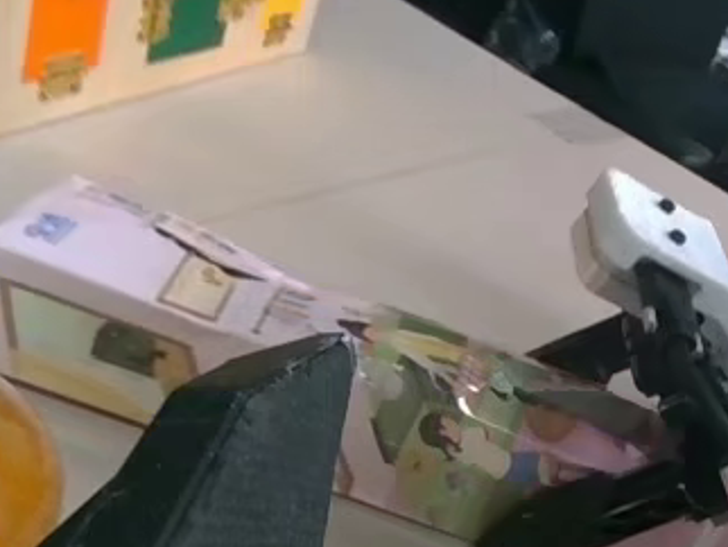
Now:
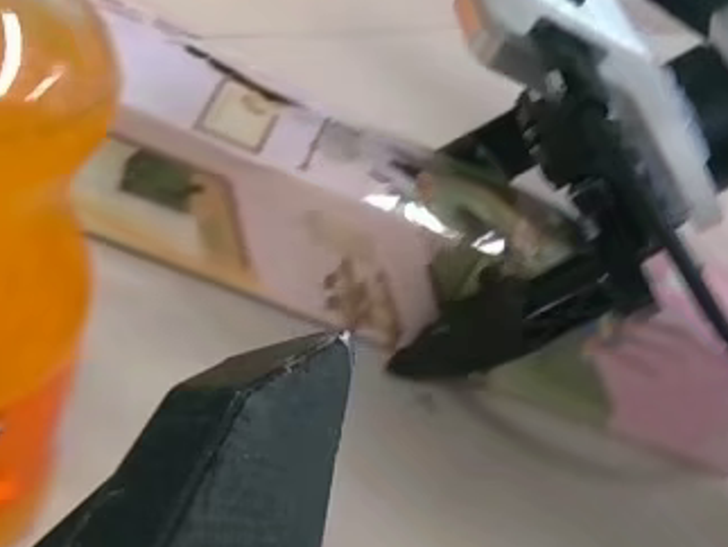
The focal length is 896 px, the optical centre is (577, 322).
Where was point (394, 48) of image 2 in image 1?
[336, 211]
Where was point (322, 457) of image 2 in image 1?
on the gripper
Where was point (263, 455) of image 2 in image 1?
on the gripper
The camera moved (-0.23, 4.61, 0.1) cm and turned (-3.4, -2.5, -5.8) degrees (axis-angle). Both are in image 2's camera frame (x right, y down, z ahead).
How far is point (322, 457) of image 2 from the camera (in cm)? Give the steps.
In image 1: it moves with the camera, so can't triangulate
Depth ≈ 9.2 cm
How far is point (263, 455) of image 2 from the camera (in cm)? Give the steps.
In image 1: it moves with the camera, so can't triangulate
Depth ≈ 7.6 cm
